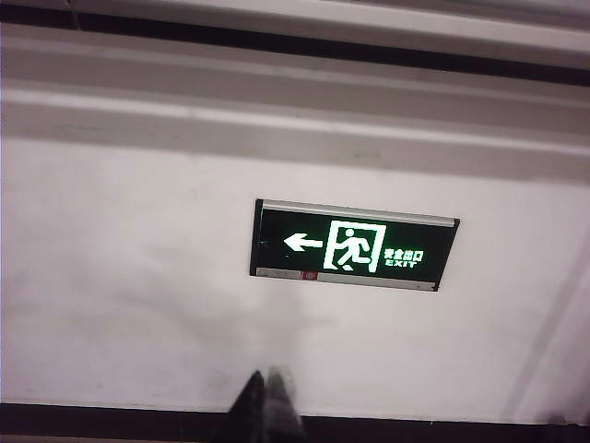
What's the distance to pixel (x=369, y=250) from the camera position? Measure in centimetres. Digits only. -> 81.0
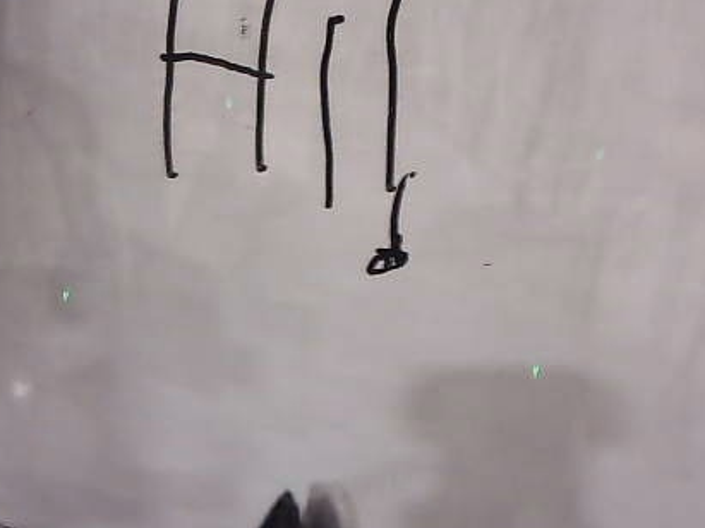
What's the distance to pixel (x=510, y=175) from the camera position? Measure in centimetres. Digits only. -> 28.1
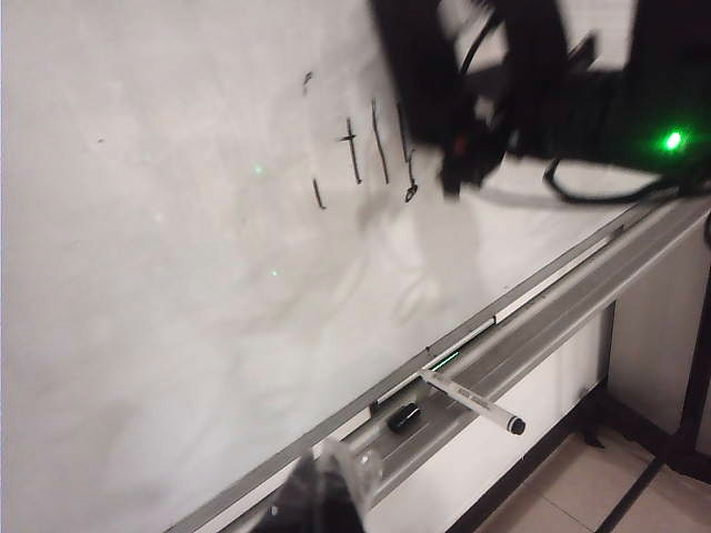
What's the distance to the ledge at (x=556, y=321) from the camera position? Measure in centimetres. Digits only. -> 59.6
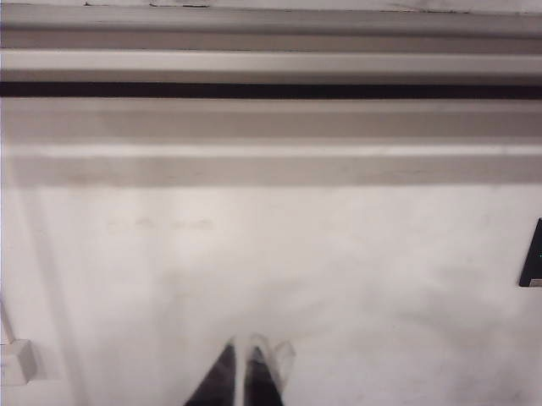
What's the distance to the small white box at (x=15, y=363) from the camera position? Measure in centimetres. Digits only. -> 50.7
